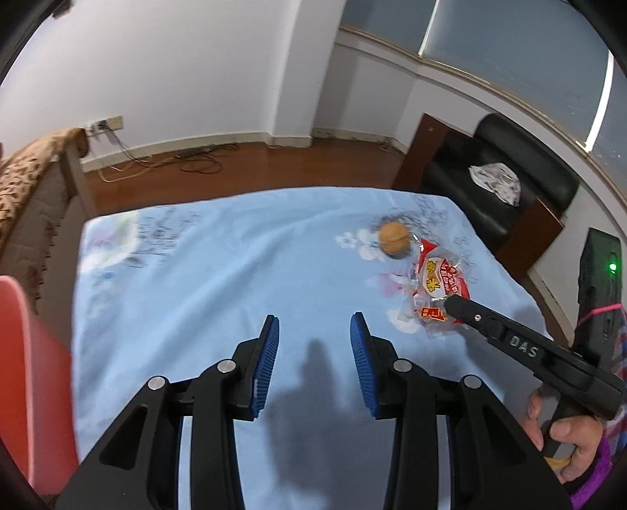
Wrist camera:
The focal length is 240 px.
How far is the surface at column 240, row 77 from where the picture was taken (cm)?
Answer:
It's 109.4 centimeters away.
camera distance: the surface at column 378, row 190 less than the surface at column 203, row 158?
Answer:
Yes.
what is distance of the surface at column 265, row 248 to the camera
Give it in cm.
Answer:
Roughly 22.0 centimeters from the viewpoint.
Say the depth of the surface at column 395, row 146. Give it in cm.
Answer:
211.7 centimeters, roughly.
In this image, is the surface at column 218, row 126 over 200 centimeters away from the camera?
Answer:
No.
